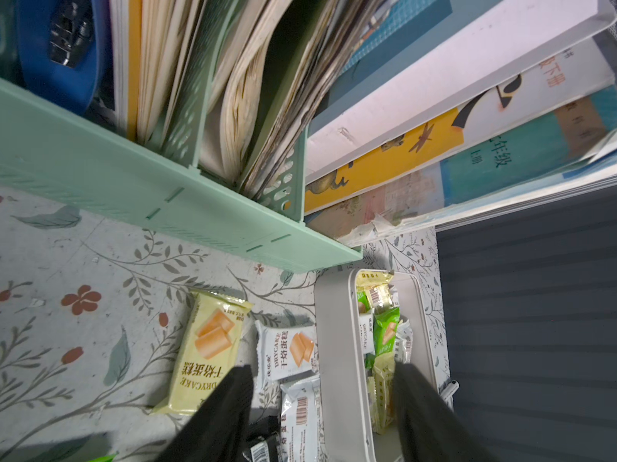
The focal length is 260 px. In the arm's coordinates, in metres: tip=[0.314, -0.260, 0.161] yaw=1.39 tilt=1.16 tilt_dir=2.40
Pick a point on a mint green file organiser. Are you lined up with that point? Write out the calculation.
Mint green file organiser: pixel (25, 145)
Going straight down, the gripper lands at: (159, 367)
Offset right in the image ≈ -0.097 m
Offset up in the image ≈ 0.087 m
Image right, in the arm's axes = (cos(yaw), sin(yaw)) = (cos(1.39), sin(1.39)) = (0.180, 0.984)
Image up, in the arm's axes = (-sin(yaw), cos(yaw)) = (-0.984, 0.180)
Move = offset right × image right + offset up × image up = -0.097 × (0.180, 0.984) + 0.087 × (-0.984, 0.180) = (-0.103, -0.080) m
New position = tip + move = (0.314, -0.260) + (-0.103, -0.080) = (0.211, -0.340) m
Length of the move = √((-0.103)² + (-0.080)²) = 0.130 m
Lined up (within 0.02 m)? 0.130 ≥ 0.02, so no
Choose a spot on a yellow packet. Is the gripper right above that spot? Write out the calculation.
Yellow packet: pixel (210, 342)
Going straight down, the gripper lands at: (159, 367)
Offset right in the image ≈ 0.026 m
Offset up in the image ≈ 0.015 m
Image right, in the arm's axes = (cos(yaw), sin(yaw)) = (cos(1.39), sin(1.39)) = (0.180, 0.984)
Image up, in the arm's axes = (-sin(yaw), cos(yaw)) = (-0.984, 0.180)
Move = offset right × image right + offset up × image up = 0.026 × (0.180, 0.984) + 0.015 × (-0.984, 0.180) = (-0.010, 0.028) m
New position = tip + move = (0.314, -0.260) + (-0.010, 0.028) = (0.304, -0.232) m
Length of the move = √((-0.010)² + 0.028²) = 0.030 m
Lined up (within 0.02 m)? 0.030 ≥ 0.02, so no
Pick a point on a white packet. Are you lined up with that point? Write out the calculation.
White packet: pixel (300, 393)
Going straight down, the gripper lands at: (159, 367)
Offset right in the image ≈ 0.125 m
Offset up in the image ≈ -0.025 m
Image right, in the arm's axes = (cos(yaw), sin(yaw)) = (cos(1.39), sin(1.39)) = (0.180, 0.984)
Image up, in the arm's axes = (-sin(yaw), cos(yaw)) = (-0.984, 0.180)
Move = offset right × image right + offset up × image up = 0.125 × (0.180, 0.984) + (-0.025) × (-0.984, 0.180) = (0.047, 0.118) m
New position = tip + move = (0.314, -0.260) + (0.047, 0.118) = (0.361, -0.142) m
Length of the move = √(0.047² + 0.118²) = 0.127 m
Lined up (within 0.02 m)? 0.127 ≥ 0.02, so no
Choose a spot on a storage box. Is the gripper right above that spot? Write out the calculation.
Storage box: pixel (354, 443)
Going straight down, the gripper lands at: (159, 367)
Offset right in the image ≈ 0.175 m
Offset up in the image ≈ -0.067 m
Image right, in the arm's axes = (cos(yaw), sin(yaw)) = (cos(1.39), sin(1.39)) = (0.180, 0.984)
Image up, in the arm's axes = (-sin(yaw), cos(yaw)) = (-0.984, 0.180)
Move = offset right × image right + offset up × image up = 0.175 × (0.180, 0.984) + (-0.067) × (-0.984, 0.180) = (0.097, 0.160) m
New position = tip + move = (0.314, -0.260) + (0.097, 0.160) = (0.411, -0.100) m
Length of the move = √(0.097² + 0.160²) = 0.187 m
Lined up (within 0.02 m)? 0.187 ≥ 0.02, so no
